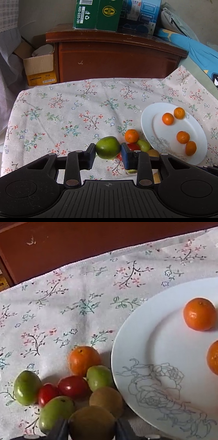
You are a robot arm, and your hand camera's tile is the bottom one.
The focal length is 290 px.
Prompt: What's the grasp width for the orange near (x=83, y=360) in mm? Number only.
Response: 31

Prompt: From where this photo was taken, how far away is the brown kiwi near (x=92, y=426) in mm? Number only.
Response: 132

